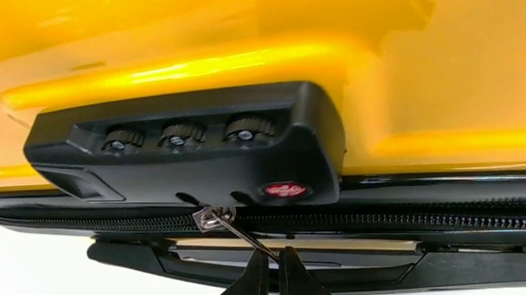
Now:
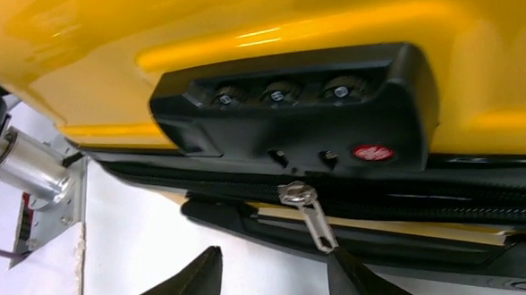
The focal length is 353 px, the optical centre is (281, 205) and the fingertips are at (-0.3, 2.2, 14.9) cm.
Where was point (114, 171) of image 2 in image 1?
out of view
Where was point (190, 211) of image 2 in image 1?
[98, 254]
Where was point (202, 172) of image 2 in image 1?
[104, 210]
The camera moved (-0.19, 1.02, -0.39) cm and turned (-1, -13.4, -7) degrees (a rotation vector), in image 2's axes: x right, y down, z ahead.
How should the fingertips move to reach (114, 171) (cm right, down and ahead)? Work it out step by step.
Same point in image 1: out of view, so can't triangulate
Depth by eye ≈ 20.3 cm
Right of the camera = (x - centre x) × depth / focal length = (114 - 281) × 20.3 / 353 = -9.6 cm
Down from the camera = (y - centre y) × depth / focal length = (171 - 205) × 20.3 / 353 = -2.0 cm
From the fingertips = (right, down, depth) - fingertips = (-9.6, -2.0, 20.3) - (-0.3, 2.2, 14.9) = (-9.3, -4.2, 5.4) cm
Would the fingertips close on that exact spot? no
